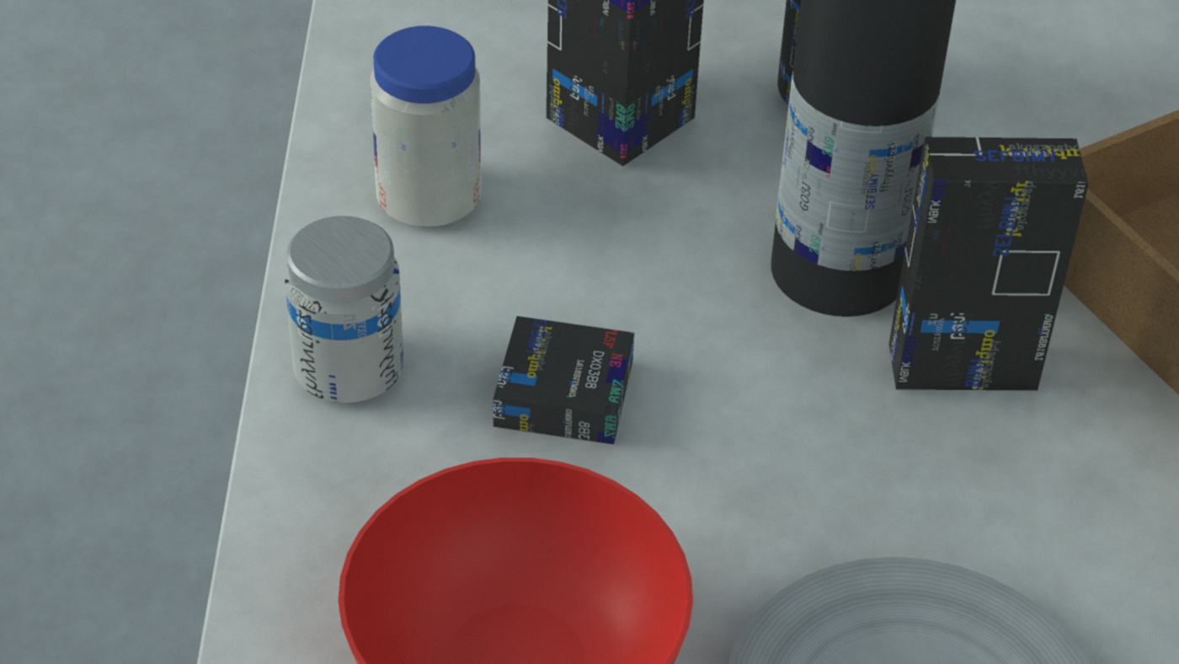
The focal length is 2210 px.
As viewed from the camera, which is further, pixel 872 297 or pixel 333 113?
pixel 333 113

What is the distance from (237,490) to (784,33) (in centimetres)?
50.5

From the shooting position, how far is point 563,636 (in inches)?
47.29

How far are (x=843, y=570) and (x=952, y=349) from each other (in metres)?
0.17

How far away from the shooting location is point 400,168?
1400 millimetres

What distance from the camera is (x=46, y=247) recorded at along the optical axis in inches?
108.20

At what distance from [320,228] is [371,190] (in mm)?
179

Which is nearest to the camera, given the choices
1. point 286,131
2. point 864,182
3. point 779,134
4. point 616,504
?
point 616,504

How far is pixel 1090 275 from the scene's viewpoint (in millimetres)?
1386

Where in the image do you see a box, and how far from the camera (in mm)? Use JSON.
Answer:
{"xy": [985, 261], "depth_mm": 1270}

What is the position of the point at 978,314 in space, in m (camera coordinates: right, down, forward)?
(0.230, -0.010, 1.301)

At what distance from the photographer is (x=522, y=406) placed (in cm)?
129.7

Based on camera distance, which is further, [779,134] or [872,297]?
[779,134]

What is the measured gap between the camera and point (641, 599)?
3.918 ft

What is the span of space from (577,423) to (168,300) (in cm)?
148.0

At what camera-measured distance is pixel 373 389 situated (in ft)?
4.32

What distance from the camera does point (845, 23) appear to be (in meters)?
1.24

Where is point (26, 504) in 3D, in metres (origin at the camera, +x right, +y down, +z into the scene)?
(-0.626, 0.191, 2.452)
